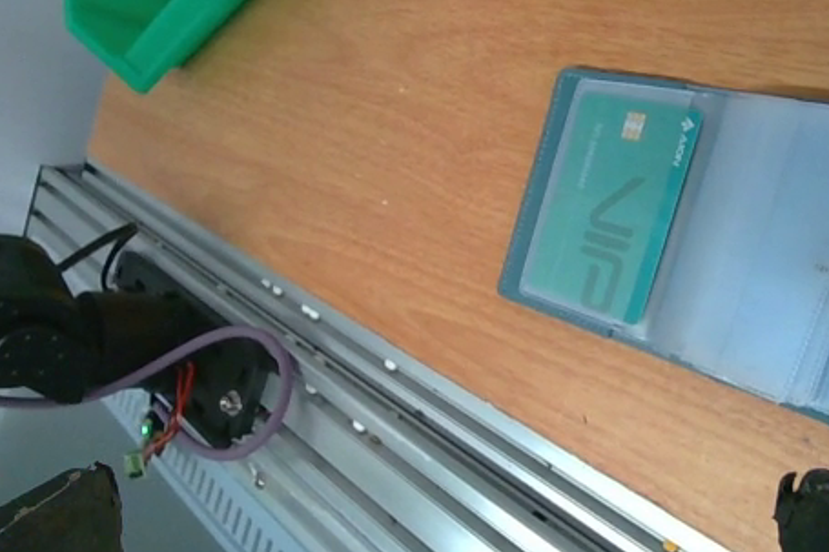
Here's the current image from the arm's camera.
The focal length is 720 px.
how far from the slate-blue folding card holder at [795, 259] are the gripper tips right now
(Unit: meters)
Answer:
0.175 meters.
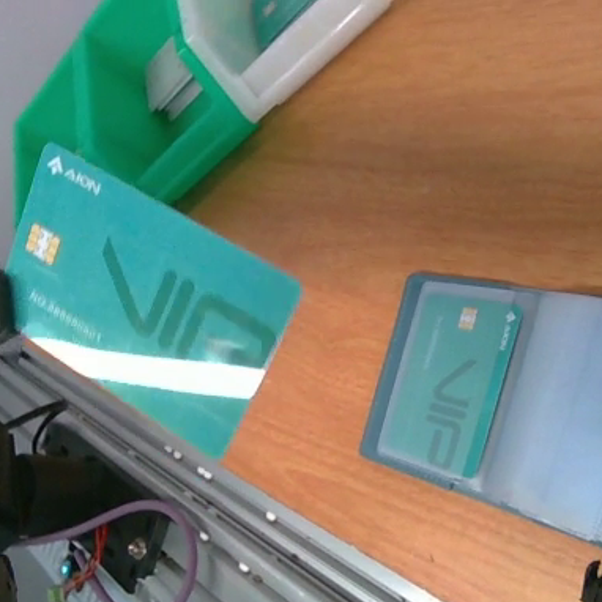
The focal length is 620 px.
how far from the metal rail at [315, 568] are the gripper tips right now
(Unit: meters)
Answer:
0.274 meters.
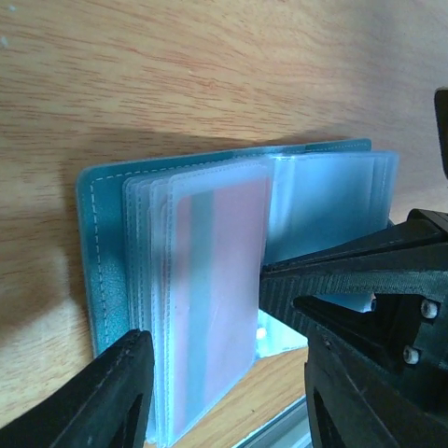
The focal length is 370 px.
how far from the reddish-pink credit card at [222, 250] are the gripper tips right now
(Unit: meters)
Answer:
0.036 meters.
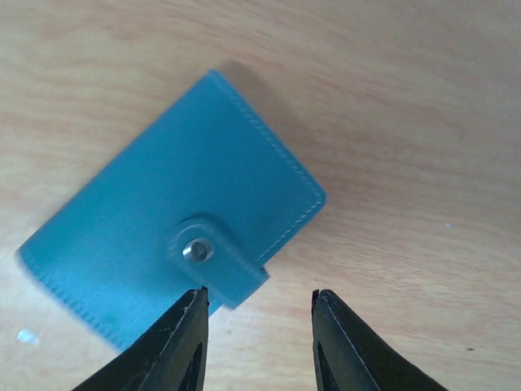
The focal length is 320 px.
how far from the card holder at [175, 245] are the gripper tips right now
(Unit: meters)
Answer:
0.044 meters.
